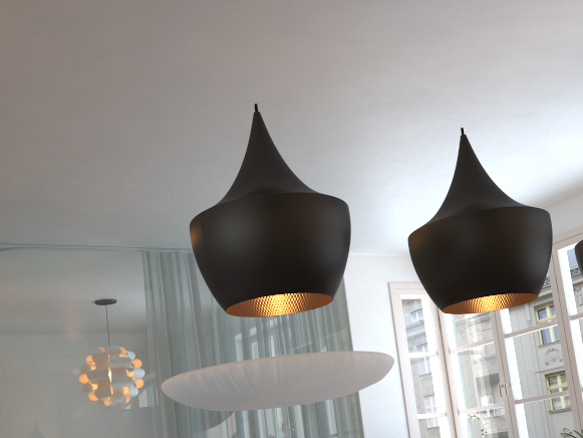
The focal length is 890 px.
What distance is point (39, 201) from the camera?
17.7ft

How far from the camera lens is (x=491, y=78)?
451cm

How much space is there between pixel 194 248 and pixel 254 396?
9.77ft

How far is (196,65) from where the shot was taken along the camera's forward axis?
3.98 m

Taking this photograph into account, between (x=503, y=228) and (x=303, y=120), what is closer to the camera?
(x=503, y=228)

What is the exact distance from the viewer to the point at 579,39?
4.22 meters

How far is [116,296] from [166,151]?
1.87 metres

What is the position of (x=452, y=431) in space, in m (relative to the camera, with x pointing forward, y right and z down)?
(7.50, 1.38, 1.82)

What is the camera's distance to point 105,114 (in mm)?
4331

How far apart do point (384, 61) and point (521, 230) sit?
1.90 m

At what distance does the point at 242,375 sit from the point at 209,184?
1250mm

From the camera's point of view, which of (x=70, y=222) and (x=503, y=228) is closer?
(x=503, y=228)

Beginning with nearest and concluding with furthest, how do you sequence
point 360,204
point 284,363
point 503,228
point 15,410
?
point 503,228 → point 284,363 → point 15,410 → point 360,204

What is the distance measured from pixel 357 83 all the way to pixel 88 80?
1265mm

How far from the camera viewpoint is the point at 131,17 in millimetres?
3536

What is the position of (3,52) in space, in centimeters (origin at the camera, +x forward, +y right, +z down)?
(366, -116, -66)

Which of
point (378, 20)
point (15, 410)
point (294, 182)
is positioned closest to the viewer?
point (294, 182)

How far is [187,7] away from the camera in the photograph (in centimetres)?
352

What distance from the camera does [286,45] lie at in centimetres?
391

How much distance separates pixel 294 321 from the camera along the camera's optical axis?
23.2 ft

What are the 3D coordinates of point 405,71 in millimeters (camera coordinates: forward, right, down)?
(4309, 535, -680)

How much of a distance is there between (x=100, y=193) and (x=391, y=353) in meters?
3.14

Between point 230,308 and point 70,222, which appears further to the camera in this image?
point 70,222
